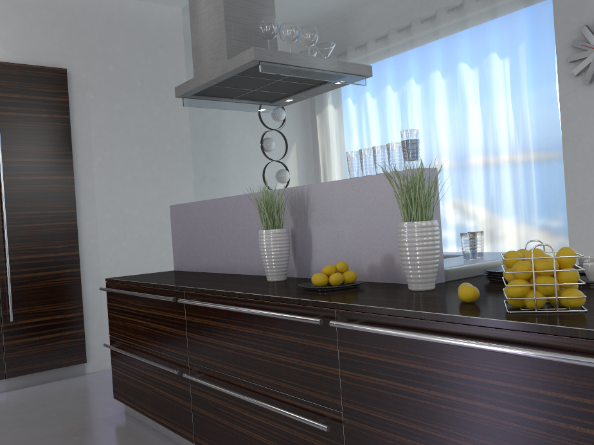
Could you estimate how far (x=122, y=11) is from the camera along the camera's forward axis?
5001mm

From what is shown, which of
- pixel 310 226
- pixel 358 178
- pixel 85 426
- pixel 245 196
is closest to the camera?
pixel 358 178

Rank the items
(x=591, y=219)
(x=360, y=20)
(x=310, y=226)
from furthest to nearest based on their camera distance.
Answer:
(x=360, y=20)
(x=591, y=219)
(x=310, y=226)

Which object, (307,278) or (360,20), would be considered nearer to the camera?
(307,278)

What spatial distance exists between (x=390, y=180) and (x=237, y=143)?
4746 mm

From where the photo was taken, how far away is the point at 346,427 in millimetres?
1860

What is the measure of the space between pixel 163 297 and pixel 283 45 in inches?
200

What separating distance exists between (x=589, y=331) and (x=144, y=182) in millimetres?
4359

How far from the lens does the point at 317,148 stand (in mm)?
7243

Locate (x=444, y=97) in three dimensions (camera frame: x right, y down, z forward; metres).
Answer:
(1.44, -1.22, 5.57)

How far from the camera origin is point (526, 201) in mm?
4997

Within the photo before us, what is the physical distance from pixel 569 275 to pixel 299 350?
3.14 ft

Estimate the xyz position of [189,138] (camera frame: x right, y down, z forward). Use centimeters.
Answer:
(-101, -79, 535)

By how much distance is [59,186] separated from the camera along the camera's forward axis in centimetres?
456

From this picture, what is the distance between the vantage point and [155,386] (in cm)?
307

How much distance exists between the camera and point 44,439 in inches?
127

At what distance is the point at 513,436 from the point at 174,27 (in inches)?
191

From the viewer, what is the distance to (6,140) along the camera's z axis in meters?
4.34

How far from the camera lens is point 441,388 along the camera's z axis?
5.06 feet

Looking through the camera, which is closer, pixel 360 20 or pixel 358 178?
pixel 358 178

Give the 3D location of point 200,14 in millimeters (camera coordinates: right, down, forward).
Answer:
(-603, -1299, 3557)

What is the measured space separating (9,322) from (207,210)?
199cm
